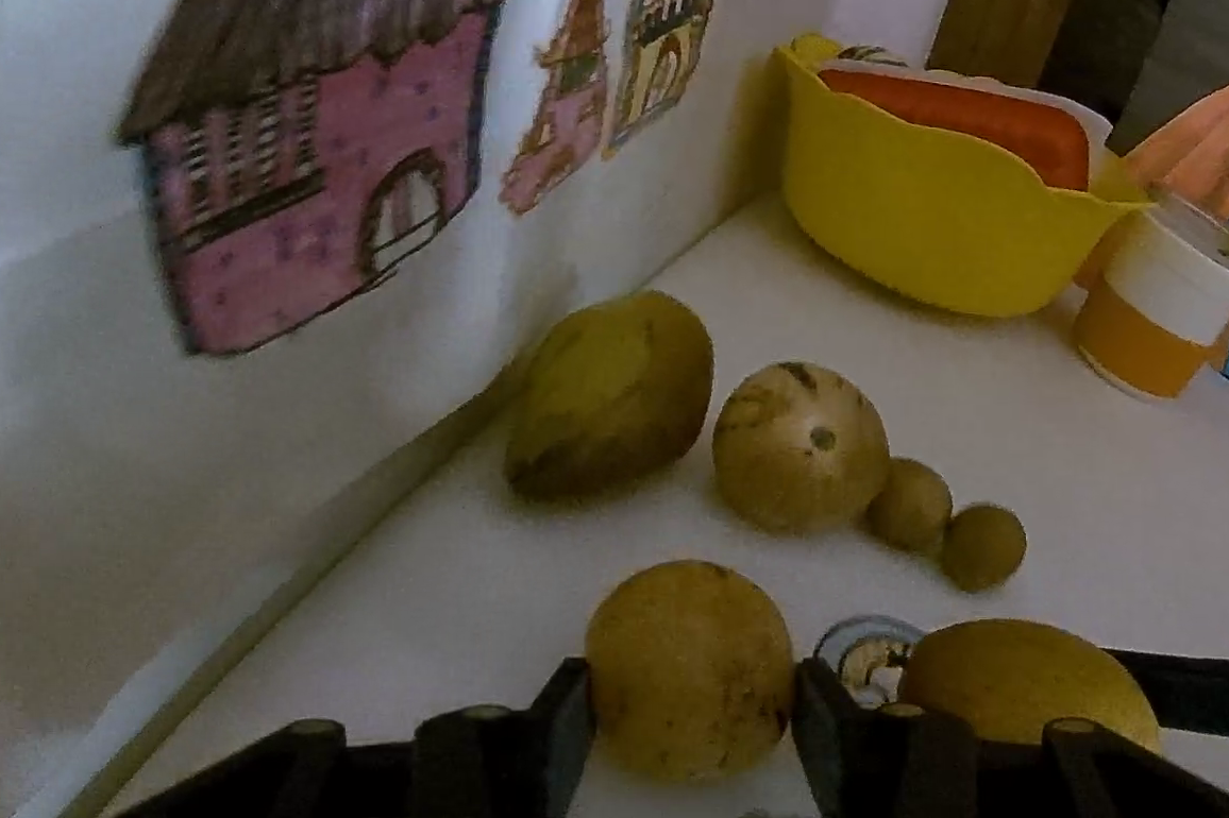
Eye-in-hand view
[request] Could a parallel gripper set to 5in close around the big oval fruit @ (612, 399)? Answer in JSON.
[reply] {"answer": true}
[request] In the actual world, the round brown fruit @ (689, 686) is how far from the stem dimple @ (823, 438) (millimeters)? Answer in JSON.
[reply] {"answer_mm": 97}
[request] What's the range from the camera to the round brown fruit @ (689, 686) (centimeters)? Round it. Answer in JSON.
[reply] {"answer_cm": 14}
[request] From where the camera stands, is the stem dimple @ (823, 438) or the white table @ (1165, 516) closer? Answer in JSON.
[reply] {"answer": "stem dimple"}
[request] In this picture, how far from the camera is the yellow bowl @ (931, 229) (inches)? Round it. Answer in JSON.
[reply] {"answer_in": 13}
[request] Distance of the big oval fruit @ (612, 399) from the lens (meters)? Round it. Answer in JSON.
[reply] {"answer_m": 0.20}
